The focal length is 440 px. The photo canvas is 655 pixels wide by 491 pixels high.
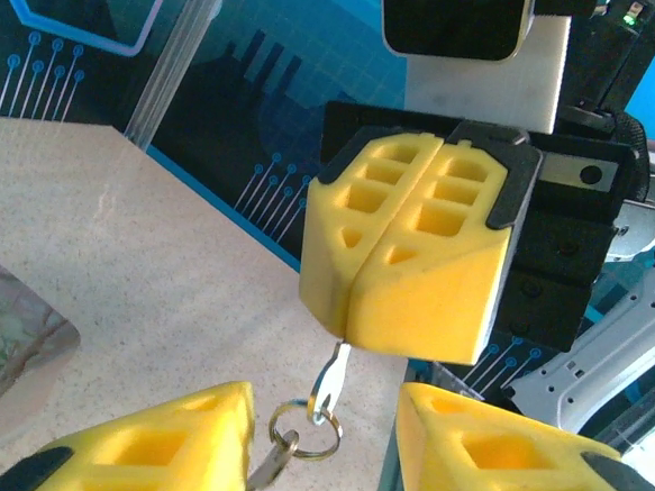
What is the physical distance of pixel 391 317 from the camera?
8.6cm

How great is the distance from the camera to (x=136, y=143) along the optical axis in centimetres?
87.2

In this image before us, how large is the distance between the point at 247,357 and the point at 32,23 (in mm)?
542

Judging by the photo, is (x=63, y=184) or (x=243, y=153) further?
(x=243, y=153)

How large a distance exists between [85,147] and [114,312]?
1.266ft

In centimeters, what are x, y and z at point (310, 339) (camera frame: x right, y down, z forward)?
(-2.4, 13.4, 62.0)

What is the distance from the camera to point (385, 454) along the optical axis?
20.12 inches

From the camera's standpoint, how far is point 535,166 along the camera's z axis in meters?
0.11

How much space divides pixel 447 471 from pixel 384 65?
761 mm

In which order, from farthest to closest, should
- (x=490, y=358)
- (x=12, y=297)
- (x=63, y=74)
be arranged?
(x=490, y=358)
(x=63, y=74)
(x=12, y=297)

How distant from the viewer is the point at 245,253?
72.4 cm

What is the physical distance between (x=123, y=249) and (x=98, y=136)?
0.33 m

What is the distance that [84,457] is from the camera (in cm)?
6.2

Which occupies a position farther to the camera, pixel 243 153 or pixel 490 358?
pixel 243 153

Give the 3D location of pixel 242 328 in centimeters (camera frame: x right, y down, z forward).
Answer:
(-10.8, 10.5, 54.9)

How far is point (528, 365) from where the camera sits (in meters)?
0.75

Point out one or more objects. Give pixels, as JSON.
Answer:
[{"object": "thin metal key", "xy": [330, 382]}, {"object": "small key ring", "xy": [303, 430]}]

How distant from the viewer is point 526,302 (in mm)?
145
